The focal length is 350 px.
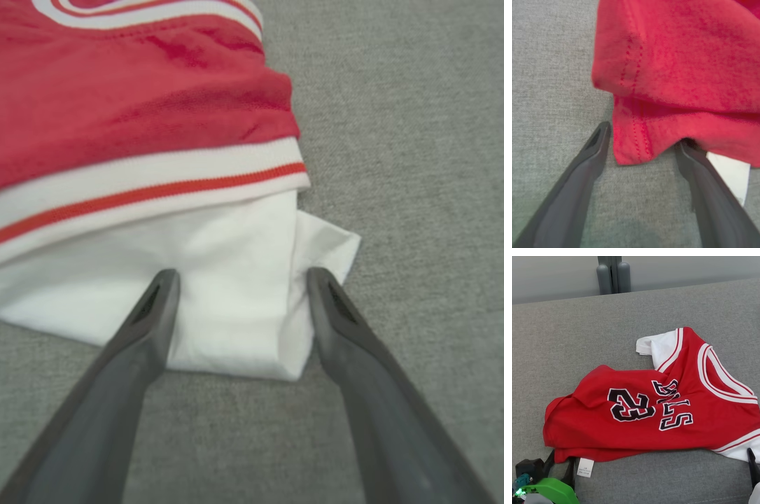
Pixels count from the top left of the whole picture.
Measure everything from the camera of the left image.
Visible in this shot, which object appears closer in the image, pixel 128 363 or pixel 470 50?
pixel 128 363

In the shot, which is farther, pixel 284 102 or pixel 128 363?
pixel 284 102

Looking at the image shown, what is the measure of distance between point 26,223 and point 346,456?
10.3 centimetres

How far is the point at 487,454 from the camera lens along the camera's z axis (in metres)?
0.08

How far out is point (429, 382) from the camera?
0.290 ft

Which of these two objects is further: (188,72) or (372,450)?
(188,72)

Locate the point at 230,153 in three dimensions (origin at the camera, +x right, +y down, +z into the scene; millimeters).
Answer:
(-7, -30, 103)

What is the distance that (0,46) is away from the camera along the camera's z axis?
11.2 cm

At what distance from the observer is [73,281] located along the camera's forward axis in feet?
0.32

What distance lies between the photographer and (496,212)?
4.11 inches

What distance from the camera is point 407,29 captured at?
0.14 metres

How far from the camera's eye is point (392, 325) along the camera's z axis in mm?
94

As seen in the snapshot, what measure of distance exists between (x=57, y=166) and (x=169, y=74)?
44 millimetres

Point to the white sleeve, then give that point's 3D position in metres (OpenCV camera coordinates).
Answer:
(118,279), at (-0.039, 0.008, 0.098)

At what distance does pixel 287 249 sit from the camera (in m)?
0.10

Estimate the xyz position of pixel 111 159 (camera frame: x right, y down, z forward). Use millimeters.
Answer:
(-40, -26, 95)

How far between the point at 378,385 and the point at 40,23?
0.16 meters

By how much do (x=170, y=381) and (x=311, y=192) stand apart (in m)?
0.07
